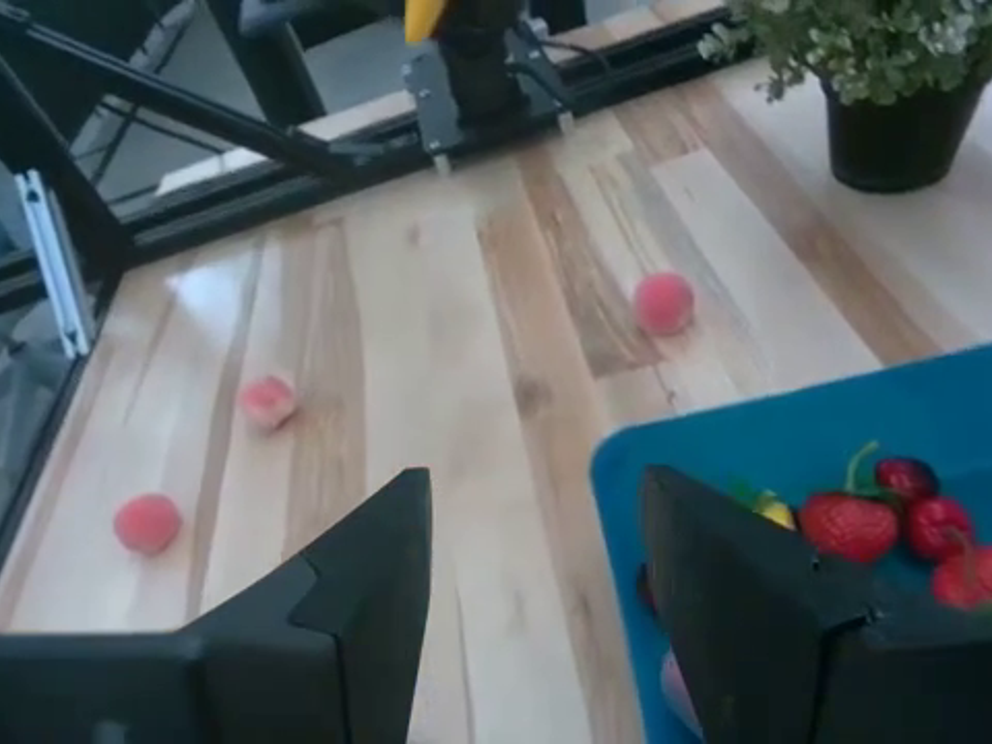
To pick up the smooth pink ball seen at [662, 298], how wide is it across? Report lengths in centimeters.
3.2 centimeters

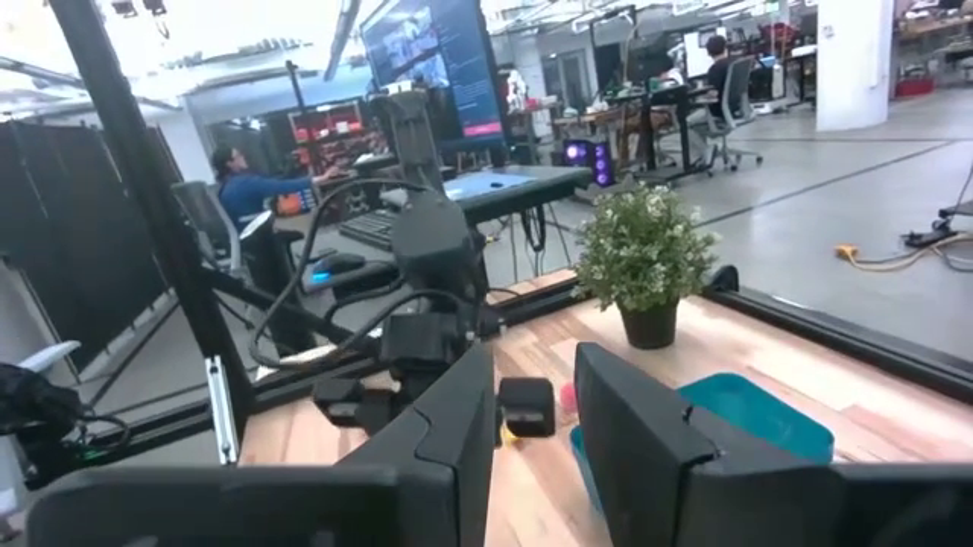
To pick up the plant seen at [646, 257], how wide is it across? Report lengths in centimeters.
15.2 centimeters

